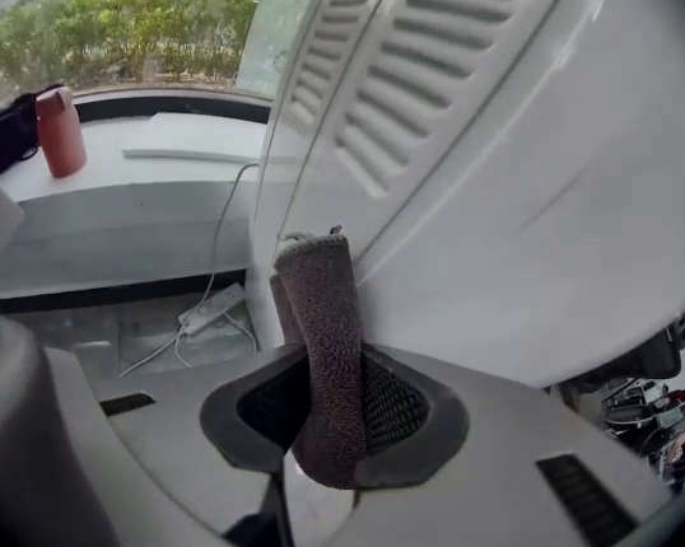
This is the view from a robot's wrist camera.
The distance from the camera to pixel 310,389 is 9.5cm.
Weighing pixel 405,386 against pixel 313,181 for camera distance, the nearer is pixel 405,386.
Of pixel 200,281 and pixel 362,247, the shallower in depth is pixel 362,247.
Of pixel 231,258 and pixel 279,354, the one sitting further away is pixel 231,258.
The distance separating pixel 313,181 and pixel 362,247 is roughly 6.1cm.
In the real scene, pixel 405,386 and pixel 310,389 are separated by 5.2cm, point to point.
